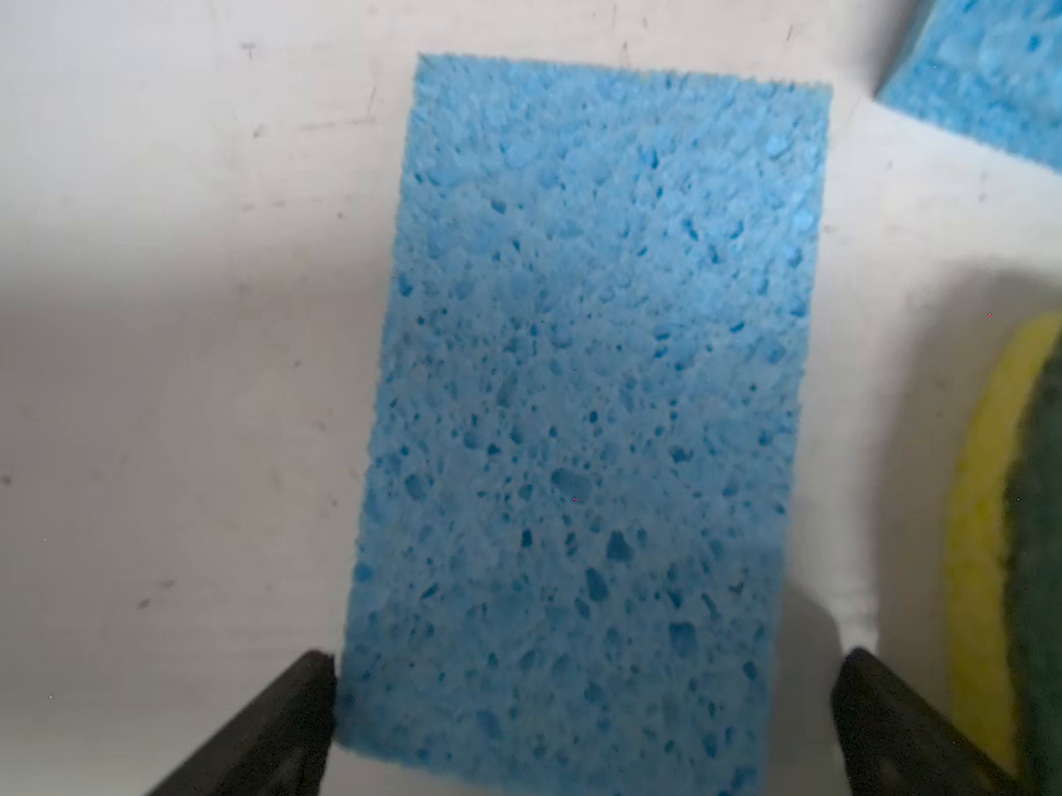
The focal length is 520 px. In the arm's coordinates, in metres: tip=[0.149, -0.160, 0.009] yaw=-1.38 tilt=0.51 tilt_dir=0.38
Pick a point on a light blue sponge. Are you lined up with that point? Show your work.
Light blue sponge: at (570, 547)
Going straight down, the gripper lands at: (575, 678)
Error right in the picture: about 0.000 m
Error up in the picture: about 0.023 m
Picture right, in the arm's axes = (cos(yaw), sin(yaw)) = (cos(-1.38), sin(-1.38)) = (0.190, -0.982)
Picture up, in the arm's axes = (-sin(yaw), cos(yaw)) = (0.982, 0.190)
Move = error right * picture right + error up * picture up = 0.000 * (0.190, -0.982) + 0.023 * (0.982, 0.190) = (0.023, 0.004) m
Target = tip + move = (0.149, -0.160) + (0.023, 0.004) = (0.172, -0.156) m
Distance to move = sqrt(0.023^2 + 0.004^2) = 0.023 m
Lined up (within 0.02 m)? 0.023 >= 0.02, so no
